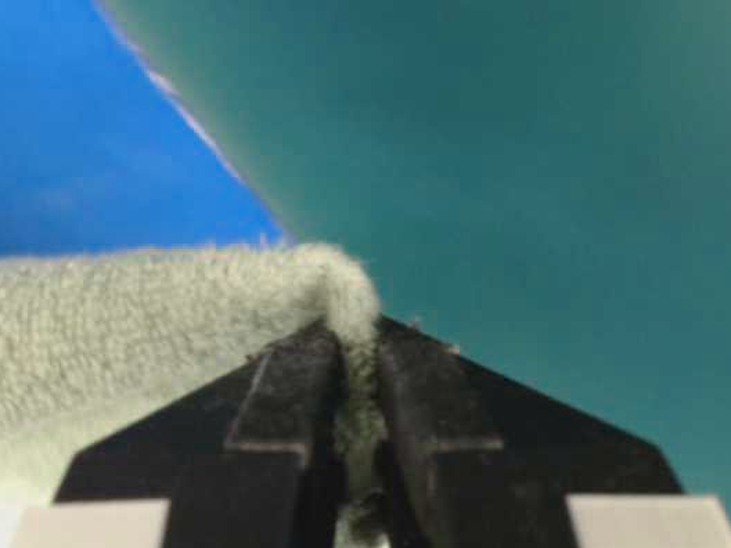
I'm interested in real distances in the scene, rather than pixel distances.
<question>How far from the spot at pixel column 17, row 165 is the spot at pixel column 112, row 172? No need to be exact.</question>
<answer>4 centimetres</answer>
<question>From where the camera is, is the spot at pixel column 254, row 64 the more distant one compared to the spot at pixel column 244, row 206?</question>
<answer>no</answer>
<question>How far back from the lens is the spot at pixel column 17, row 165? No need to be exact.</question>
<answer>34 centimetres</answer>
<question>How much distance separates the camera from the spot at pixel column 8, row 240? No need to be exact.</question>
<answer>33 centimetres</answer>
<question>Range to the spot at pixel column 265, row 122? No need to be exact.</question>
<answer>34 centimetres</answer>
